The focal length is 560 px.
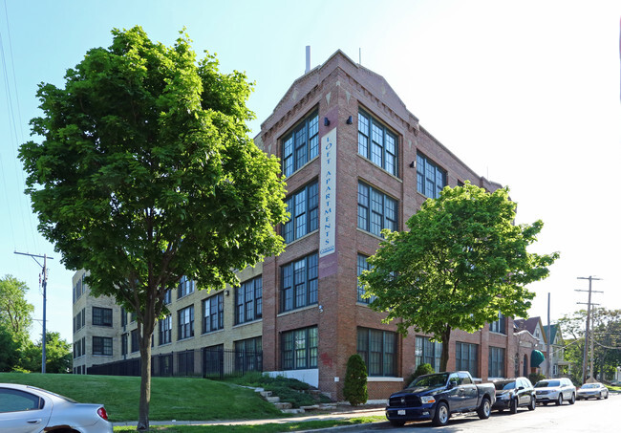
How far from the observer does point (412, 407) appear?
17094 mm

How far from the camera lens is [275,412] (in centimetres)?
1962

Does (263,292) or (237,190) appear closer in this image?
(237,190)

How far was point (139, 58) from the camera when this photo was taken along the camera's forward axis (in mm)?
12602

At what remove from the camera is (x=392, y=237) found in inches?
927

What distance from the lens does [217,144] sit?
12500 mm

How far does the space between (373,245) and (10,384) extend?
19.9 m

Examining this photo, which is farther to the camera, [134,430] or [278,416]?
[278,416]

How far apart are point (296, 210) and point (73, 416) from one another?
20.6 metres

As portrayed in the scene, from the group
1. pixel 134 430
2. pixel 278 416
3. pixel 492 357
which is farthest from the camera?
pixel 492 357

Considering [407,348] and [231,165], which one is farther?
[407,348]

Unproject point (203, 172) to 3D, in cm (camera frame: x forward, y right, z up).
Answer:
(1270, -244, 100)

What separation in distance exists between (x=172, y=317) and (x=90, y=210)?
33.8 meters

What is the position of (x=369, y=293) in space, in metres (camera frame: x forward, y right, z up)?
(22.50, 2.36, -3.11)

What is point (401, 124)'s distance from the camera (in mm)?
30359

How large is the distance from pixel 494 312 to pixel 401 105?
13.8m

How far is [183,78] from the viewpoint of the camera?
1217 cm

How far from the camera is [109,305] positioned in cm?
6156

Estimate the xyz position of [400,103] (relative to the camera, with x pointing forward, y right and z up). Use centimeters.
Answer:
(3056, 493, 615)

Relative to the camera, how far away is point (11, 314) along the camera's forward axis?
74750mm

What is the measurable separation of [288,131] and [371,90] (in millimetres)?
5041

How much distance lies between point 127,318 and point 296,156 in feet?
121

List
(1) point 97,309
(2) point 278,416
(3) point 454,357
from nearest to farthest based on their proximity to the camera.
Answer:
1. (2) point 278,416
2. (3) point 454,357
3. (1) point 97,309
